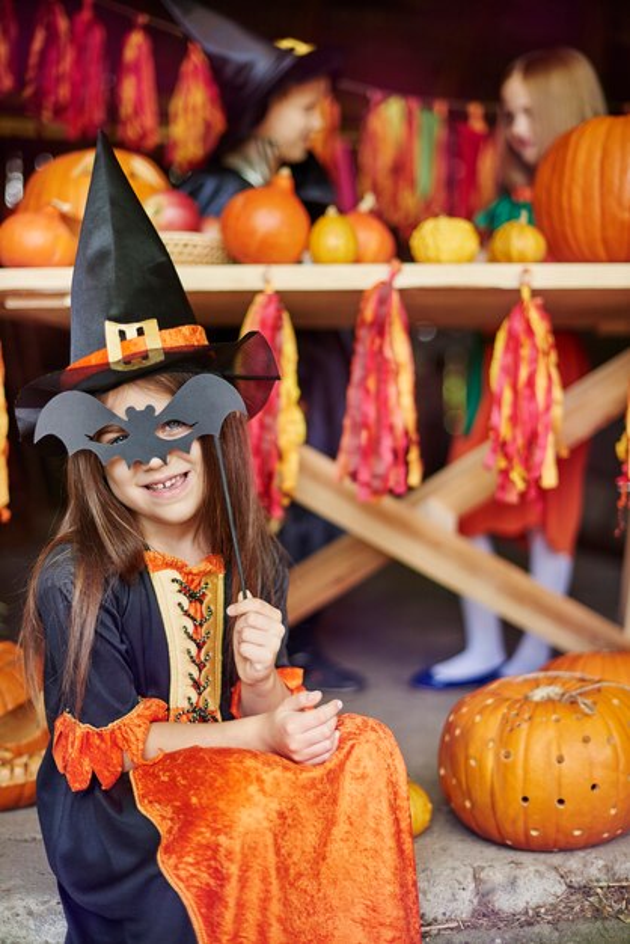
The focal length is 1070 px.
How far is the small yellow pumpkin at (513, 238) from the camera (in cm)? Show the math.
Edge pixels: (487, 246), (547, 246)
Real size ~ 14.3 cm
Apparent size = 547 - 487 = 60 px
Depth = focal length * real size / apparent size = 1070 * 14.3 / 60 = 255.0 cm
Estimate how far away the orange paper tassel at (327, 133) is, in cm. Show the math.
Edge pixels: (333, 93), (320, 163)
Real size ~ 29.3 cm
Apparent size = sqrt((333 - 320)**2 + (163 - 93)**2) = 71 px
Depth = focal length * real size / apparent size = 1070 * 29.3 / 71 = 441.6 cm
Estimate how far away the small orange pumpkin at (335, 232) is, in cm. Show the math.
Edge pixels: (332, 206), (332, 264)
Real size ~ 13.7 cm
Apparent size = 264 - 206 = 58 px
Depth = focal length * real size / apparent size = 1070 * 13.7 / 58 = 252.7 cm
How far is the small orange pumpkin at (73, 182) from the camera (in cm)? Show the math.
Edge pixels: (18, 207), (159, 167)
Real size ~ 38.2 cm
Apparent size = sqrt((159 - 18)**2 + (207 - 167)**2) = 147 px
Depth = focal length * real size / apparent size = 1070 * 38.2 / 147 = 278.1 cm
